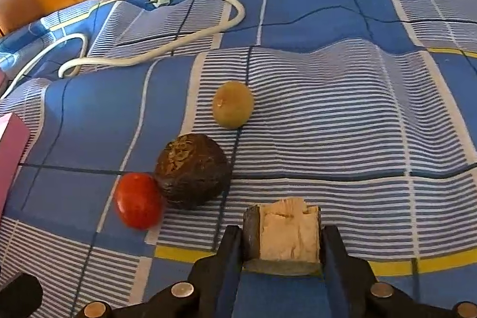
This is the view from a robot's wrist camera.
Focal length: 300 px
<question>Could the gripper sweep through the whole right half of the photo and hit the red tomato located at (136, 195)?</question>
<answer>no</answer>
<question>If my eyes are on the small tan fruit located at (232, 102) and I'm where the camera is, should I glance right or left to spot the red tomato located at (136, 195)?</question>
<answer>left</answer>
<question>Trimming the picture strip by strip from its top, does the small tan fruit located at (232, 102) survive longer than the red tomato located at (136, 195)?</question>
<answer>no</answer>
